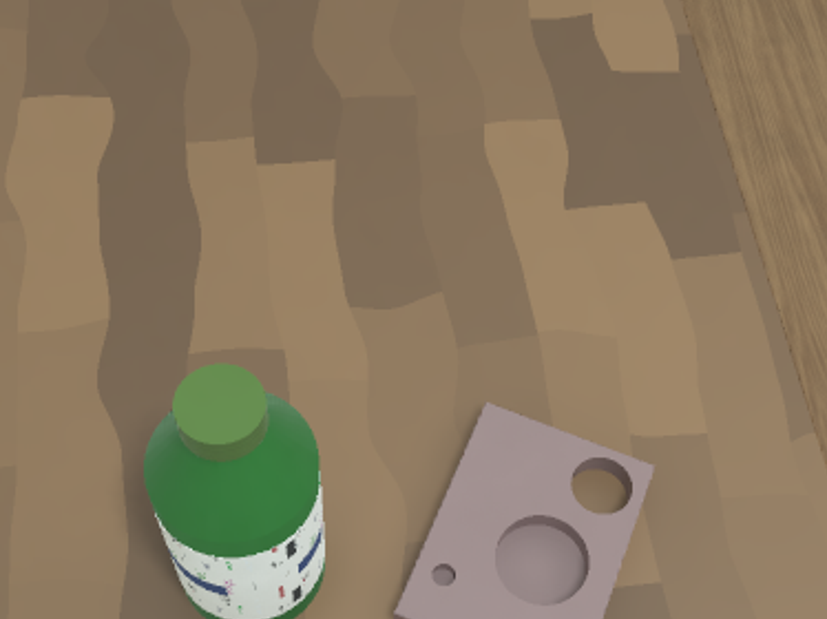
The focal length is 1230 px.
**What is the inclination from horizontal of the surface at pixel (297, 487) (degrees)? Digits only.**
60

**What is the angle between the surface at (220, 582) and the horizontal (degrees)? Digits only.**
90

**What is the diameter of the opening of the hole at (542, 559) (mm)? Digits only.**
42

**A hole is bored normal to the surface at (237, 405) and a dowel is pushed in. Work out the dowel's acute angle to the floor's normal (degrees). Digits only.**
0

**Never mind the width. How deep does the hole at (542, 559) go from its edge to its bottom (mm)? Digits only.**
11

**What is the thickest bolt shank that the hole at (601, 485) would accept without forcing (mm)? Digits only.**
28

